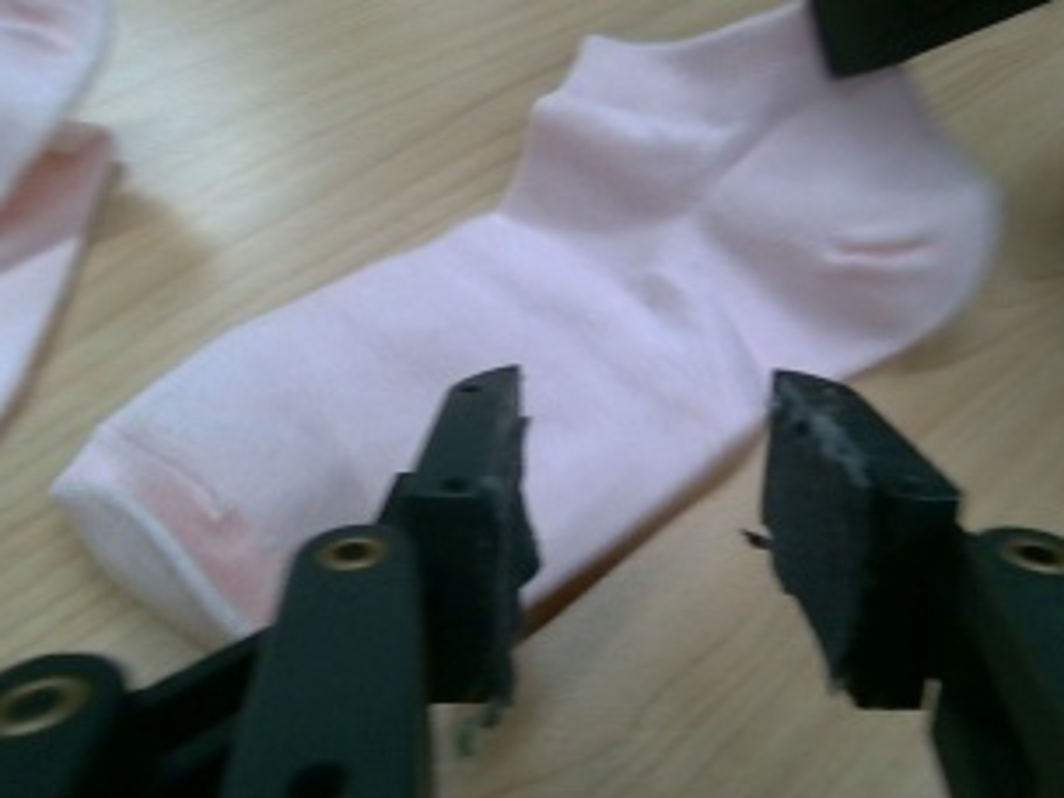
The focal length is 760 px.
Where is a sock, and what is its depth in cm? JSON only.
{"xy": [579, 288], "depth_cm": 16.4}
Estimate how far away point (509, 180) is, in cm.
18.5
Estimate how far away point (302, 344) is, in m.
0.15
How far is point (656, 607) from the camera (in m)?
0.13
